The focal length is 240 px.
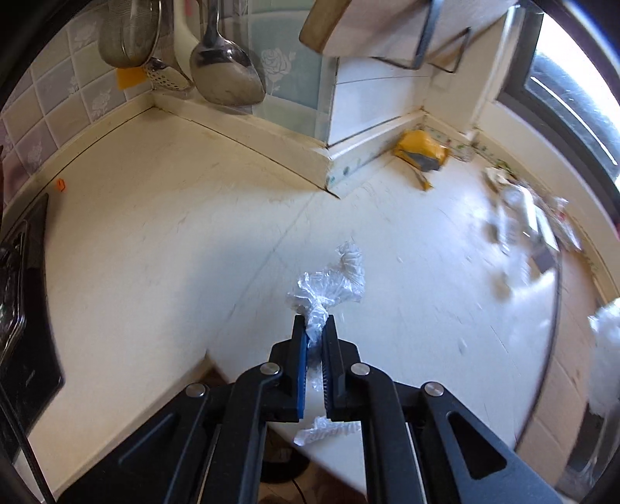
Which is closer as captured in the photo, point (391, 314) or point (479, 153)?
point (391, 314)

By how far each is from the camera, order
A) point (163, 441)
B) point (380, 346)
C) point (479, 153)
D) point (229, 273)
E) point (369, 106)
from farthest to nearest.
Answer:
point (479, 153)
point (369, 106)
point (229, 273)
point (380, 346)
point (163, 441)

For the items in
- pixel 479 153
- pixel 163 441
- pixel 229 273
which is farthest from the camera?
pixel 479 153

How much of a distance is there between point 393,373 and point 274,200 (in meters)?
0.19

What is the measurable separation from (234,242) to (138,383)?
149mm

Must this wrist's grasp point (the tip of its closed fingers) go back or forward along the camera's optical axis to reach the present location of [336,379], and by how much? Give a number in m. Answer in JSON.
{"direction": "back", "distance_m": 0.058}

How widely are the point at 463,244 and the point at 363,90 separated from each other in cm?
19.2

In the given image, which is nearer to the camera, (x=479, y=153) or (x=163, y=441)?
(x=163, y=441)

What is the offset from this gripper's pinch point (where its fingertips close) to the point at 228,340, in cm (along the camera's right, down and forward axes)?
(-5.8, 2.2, 3.1)

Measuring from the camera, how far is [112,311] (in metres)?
0.16

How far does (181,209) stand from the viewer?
221 mm

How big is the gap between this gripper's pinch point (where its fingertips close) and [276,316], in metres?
0.05

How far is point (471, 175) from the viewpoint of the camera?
0.30m

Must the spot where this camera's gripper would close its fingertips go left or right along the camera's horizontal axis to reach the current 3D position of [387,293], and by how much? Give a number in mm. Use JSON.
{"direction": "right", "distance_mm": 65}

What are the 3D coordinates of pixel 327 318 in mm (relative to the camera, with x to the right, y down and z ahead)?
(9, 28, 119)

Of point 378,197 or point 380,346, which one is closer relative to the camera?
point 380,346

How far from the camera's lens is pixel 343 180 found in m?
0.25

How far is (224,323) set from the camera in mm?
168

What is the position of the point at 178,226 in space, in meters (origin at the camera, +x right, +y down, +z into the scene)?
(-0.129, -0.035, 0.210)

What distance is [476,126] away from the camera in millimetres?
335

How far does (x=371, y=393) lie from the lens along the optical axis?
0.210 feet

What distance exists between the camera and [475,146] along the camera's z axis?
35.6cm

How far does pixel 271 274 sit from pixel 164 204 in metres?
0.15

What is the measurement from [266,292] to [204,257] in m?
0.07

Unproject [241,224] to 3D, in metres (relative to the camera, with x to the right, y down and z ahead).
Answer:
(-0.062, -0.035, 0.215)

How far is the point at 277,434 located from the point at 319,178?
0.23 meters

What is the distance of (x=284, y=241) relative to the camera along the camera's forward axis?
8.18 inches
